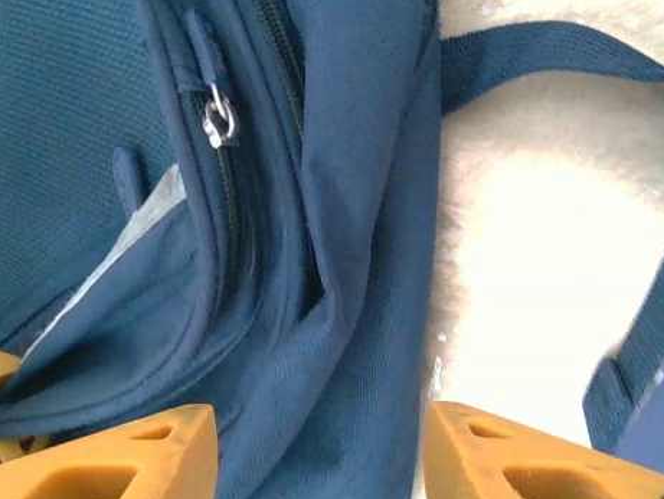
- the point at (320, 191) depth from viewpoint: 12.5 centimetres
- shallower of the point at (69, 450) and the point at (195, 354): the point at (69, 450)
- the point at (483, 193) depth value: 15.6 centimetres
